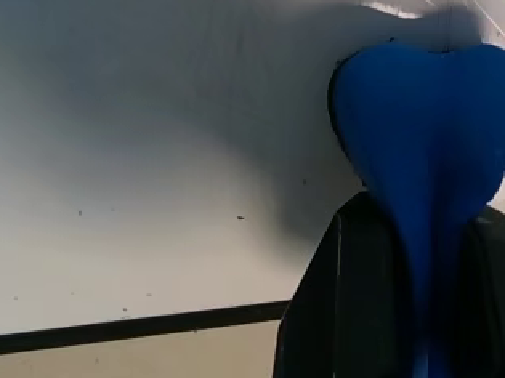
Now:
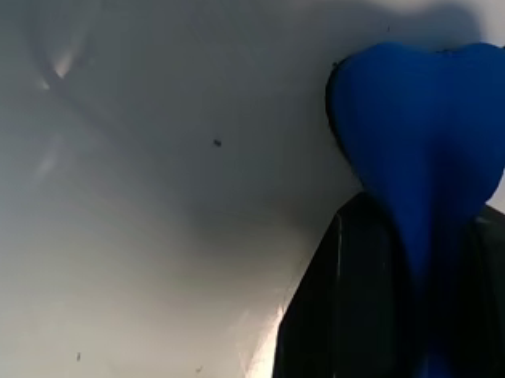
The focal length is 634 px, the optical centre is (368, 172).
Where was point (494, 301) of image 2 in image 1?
on the gripper
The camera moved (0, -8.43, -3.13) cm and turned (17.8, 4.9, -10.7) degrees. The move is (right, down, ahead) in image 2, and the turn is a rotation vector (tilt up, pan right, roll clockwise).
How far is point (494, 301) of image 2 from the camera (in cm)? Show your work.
In image 1: it moves with the camera, so can't triangulate
Depth by eye: about 9.0 cm
